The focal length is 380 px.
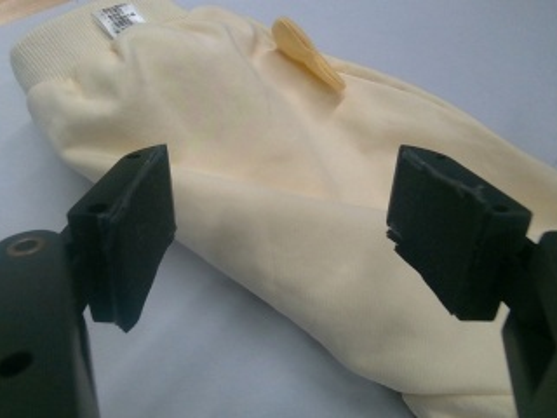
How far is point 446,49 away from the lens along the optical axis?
30.4 centimetres

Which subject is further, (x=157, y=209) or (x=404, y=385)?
(x=404, y=385)

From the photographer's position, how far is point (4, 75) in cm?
19.7

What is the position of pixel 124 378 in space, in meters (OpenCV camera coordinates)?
(-0.058, 0.064, 0.139)

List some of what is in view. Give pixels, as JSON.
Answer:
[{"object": "garment", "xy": [296, 201]}]

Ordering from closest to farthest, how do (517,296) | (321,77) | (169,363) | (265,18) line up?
(517,296) < (169,363) < (321,77) < (265,18)

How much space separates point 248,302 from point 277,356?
0.026 m

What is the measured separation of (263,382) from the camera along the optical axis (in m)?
0.151

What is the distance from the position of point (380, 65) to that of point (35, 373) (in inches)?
10.97

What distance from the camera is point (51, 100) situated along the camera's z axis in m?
0.159

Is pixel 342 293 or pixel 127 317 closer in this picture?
pixel 127 317

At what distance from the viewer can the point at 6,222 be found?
0.157m

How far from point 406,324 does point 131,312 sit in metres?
0.116

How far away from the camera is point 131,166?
0.093 meters

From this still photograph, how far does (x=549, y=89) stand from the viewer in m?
0.306

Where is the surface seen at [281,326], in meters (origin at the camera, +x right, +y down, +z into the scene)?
(0.001, 0.051, 0.164)

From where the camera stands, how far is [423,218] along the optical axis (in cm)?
9.9
